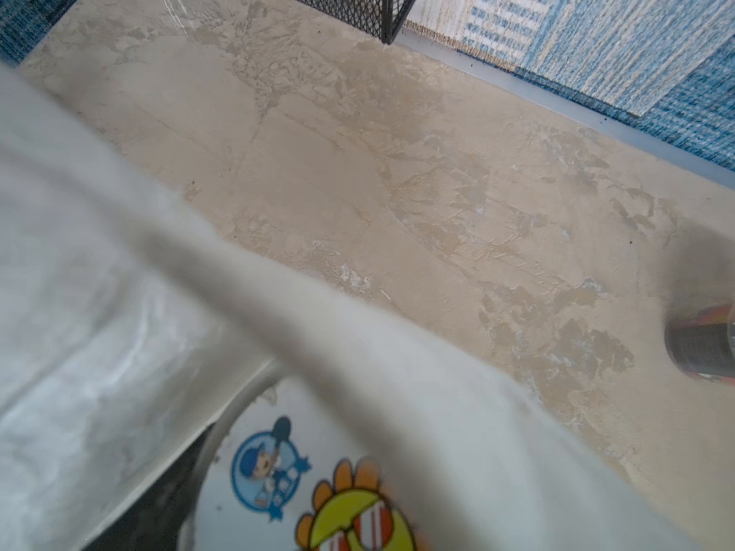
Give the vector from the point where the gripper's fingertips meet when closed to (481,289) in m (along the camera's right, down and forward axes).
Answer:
(0.099, -0.039, 0.174)

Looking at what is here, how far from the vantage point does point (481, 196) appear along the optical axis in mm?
290

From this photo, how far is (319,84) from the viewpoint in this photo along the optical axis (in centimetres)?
31.5

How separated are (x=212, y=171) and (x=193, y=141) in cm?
3.7

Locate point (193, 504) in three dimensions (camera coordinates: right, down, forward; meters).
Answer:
(-0.040, 0.049, 0.070)

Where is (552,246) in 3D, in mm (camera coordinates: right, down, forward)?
(164, -24, 280)

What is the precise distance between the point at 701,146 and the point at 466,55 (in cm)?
25.2

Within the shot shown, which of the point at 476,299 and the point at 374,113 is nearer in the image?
the point at 476,299

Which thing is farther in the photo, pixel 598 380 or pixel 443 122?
pixel 443 122

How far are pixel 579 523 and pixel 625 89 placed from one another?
1.275ft

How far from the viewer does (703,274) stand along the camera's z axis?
277 mm

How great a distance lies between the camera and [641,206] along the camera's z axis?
0.291 meters

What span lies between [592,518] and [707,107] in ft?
1.311

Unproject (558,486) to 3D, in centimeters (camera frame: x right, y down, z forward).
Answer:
(4.3, 4.5, 7.2)

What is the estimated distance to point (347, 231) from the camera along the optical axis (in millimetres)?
280

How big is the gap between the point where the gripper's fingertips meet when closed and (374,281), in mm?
180

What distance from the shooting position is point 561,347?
0.260m

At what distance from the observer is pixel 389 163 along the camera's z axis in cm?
29.7

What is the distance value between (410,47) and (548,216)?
0.729 feet

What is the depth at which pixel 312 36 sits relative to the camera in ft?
1.076

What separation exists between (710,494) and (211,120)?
20.05 inches

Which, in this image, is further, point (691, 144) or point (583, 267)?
point (691, 144)

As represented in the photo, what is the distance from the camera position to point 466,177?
294 mm

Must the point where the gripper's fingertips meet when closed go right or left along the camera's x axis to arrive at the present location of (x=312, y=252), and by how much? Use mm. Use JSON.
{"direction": "left", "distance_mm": 48}

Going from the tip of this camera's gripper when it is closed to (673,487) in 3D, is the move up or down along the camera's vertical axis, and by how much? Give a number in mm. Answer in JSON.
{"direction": "down", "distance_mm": 98}
